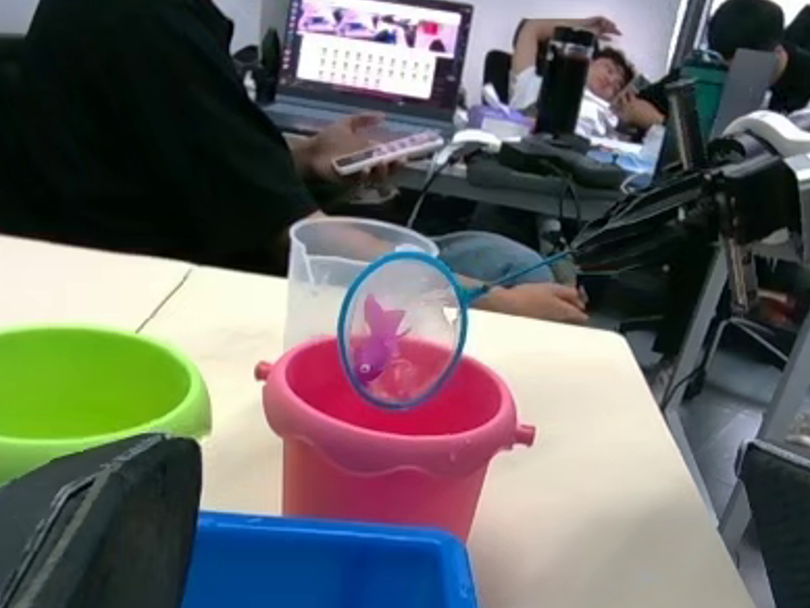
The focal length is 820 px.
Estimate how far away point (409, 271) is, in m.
0.386
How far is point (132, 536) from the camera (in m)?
0.075
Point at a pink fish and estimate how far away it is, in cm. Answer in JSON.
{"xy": [377, 346], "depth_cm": 40.1}
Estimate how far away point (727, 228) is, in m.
0.399
